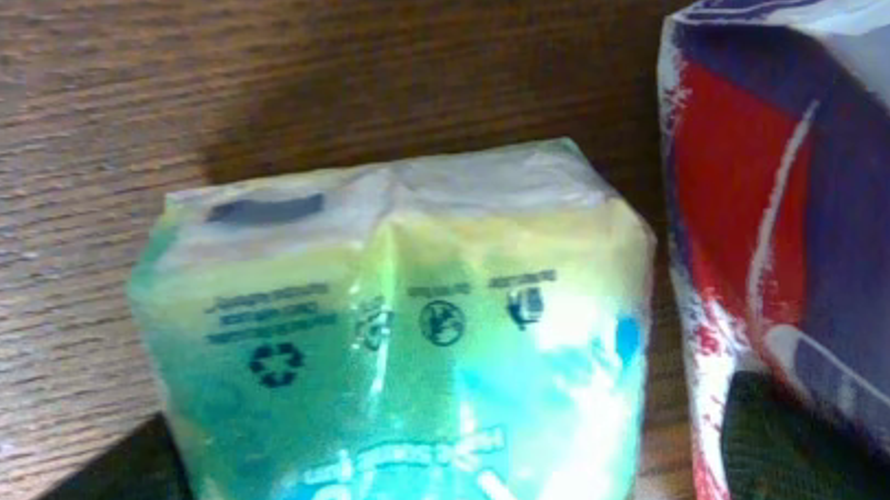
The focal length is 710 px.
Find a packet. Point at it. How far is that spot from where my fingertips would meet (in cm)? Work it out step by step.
Where the fingertips would meet: at (477, 418), depth ≈ 9.5 cm
Packet: at (391, 308), depth ≈ 6.4 cm
Ahead = object depth - fingertip depth = 6.4 - 9.5 = -3.1 cm
Right of the fingertips ≈ -0.7 cm
Down from the fingertips ≈ -2.1 cm
Total distance = √(ahead² + right² + down²) = √((-3.1)² + (-0.7)² + (-2.1)²) = 3.8 cm
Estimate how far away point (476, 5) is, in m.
0.087
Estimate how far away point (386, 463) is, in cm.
6.9
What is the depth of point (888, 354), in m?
0.062
